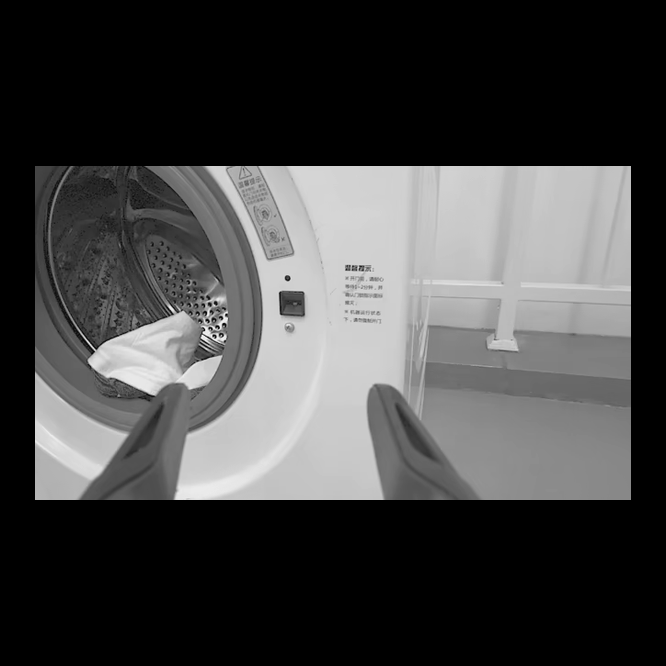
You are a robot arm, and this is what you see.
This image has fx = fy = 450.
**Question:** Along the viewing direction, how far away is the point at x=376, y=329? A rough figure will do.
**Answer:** 362 millimetres

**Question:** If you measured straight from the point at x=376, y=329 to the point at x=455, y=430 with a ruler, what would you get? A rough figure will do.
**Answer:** 780 millimetres

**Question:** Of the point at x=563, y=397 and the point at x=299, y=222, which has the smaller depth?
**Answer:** the point at x=299, y=222

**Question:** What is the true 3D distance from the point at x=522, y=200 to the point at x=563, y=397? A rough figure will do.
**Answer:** 490 millimetres

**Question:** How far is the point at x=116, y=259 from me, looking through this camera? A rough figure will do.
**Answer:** 790 millimetres

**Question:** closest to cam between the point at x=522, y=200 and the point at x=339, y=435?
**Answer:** the point at x=339, y=435

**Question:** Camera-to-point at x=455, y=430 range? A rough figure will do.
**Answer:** 1069 millimetres

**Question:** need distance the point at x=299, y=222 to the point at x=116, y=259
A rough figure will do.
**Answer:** 569 millimetres

